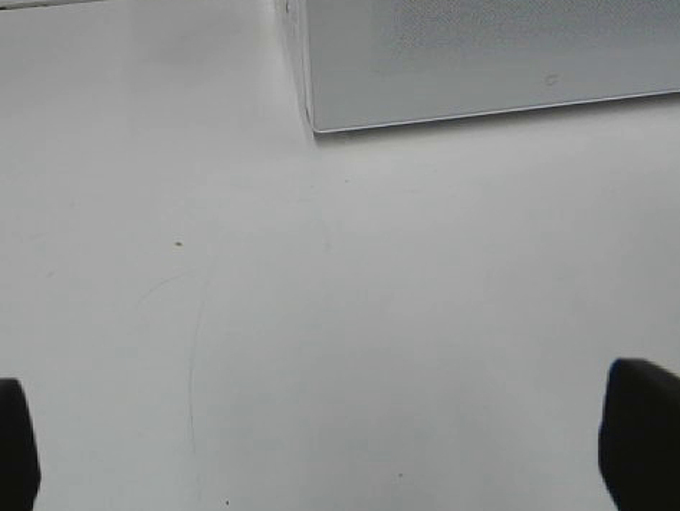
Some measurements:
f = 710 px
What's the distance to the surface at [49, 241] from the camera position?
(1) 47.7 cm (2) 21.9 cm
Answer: 1
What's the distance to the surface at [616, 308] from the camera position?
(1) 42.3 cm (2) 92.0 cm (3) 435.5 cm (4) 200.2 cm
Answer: 1
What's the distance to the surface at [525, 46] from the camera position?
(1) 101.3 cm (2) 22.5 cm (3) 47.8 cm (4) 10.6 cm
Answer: 3
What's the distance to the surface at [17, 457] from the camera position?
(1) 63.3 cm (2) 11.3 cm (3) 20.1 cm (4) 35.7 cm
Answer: 2
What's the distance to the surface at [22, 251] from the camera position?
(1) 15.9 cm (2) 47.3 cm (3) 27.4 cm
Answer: 2
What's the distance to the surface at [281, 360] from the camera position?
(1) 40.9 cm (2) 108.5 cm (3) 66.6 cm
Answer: 1
